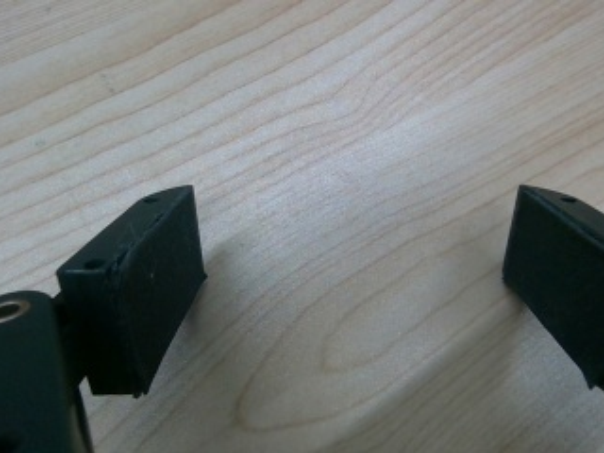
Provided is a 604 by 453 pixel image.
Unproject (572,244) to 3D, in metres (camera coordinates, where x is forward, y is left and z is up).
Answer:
(0.066, -0.046, -0.003)

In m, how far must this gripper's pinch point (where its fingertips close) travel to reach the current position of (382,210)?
0.009

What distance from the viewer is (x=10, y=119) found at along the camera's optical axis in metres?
0.126

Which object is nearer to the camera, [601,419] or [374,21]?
[601,419]

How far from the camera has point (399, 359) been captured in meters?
0.092

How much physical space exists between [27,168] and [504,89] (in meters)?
0.142

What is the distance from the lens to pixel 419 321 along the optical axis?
0.313 feet

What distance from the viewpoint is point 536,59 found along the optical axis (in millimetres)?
128

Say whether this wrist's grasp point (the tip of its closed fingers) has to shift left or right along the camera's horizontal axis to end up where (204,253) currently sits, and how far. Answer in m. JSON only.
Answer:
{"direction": "left", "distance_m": 0.037}

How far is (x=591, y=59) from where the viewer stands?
127mm

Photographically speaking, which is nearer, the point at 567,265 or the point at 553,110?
the point at 567,265

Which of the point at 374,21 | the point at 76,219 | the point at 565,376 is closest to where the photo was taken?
the point at 565,376

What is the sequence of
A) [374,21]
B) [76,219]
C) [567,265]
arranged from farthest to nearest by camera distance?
[374,21], [76,219], [567,265]

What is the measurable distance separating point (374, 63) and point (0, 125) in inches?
4.46

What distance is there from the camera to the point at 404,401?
89mm

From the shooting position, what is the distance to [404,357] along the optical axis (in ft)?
0.303

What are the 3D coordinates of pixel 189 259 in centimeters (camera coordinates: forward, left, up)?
(8.9, 2.4, -0.7)

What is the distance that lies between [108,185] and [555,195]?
0.109 metres

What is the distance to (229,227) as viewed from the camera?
0.108 m

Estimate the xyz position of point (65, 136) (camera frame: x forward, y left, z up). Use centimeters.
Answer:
(12.2, 6.8, 2.6)

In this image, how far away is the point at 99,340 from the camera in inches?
2.69

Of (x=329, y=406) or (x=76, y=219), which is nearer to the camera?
(x=329, y=406)

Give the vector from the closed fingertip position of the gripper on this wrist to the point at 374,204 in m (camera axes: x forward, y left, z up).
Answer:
(0.002, -0.007, 0.001)

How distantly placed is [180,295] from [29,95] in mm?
90

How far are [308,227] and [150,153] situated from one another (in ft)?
0.166

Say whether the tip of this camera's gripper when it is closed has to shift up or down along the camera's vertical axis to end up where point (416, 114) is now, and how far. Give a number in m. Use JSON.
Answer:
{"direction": "up", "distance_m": 0.029}

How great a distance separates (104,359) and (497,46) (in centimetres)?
14.1
